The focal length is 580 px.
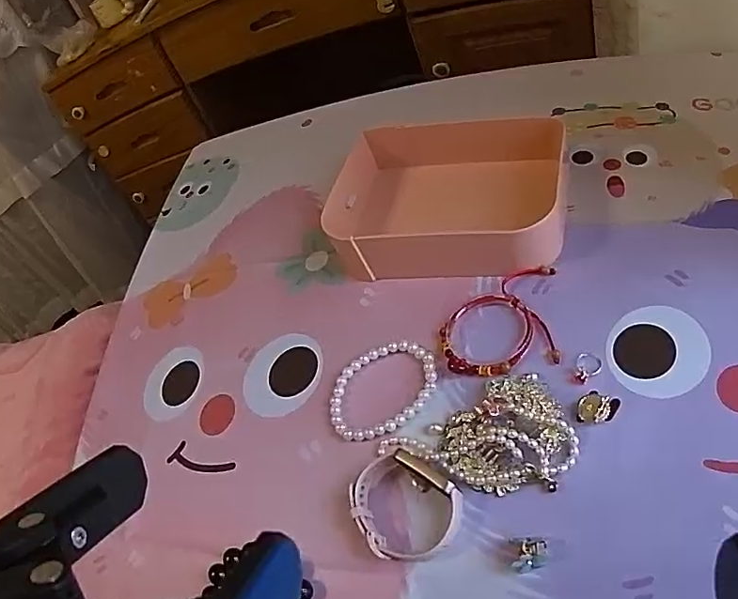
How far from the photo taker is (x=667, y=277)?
1.151 ft

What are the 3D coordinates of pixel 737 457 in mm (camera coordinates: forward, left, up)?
(265, -204, -86)

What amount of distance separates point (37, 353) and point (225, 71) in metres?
0.662

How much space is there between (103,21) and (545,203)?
122.4cm

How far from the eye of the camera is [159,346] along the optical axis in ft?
1.647

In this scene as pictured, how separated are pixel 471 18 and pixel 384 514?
0.930 m

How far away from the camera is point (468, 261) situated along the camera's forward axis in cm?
39.6

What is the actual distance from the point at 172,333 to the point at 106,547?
195 millimetres

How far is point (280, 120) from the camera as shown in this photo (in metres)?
0.661

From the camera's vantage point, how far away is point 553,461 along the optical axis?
306 millimetres

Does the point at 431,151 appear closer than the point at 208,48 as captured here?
Yes

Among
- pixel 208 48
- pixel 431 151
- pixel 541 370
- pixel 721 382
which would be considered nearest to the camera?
pixel 721 382

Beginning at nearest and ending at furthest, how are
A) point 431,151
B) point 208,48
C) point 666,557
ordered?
point 666,557, point 431,151, point 208,48

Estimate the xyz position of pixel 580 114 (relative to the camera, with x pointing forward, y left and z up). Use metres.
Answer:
(0.483, -0.184, 0.175)

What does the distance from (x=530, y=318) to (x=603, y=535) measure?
152mm

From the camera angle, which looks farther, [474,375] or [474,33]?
[474,33]

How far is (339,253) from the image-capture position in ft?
1.411

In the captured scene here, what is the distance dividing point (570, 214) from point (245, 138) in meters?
0.413

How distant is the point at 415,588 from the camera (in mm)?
295

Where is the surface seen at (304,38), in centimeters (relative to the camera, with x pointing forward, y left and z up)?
(104.7, 14.9, 50.8)

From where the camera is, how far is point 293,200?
548 millimetres

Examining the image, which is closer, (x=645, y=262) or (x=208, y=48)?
(x=645, y=262)

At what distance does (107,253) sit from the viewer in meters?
1.469
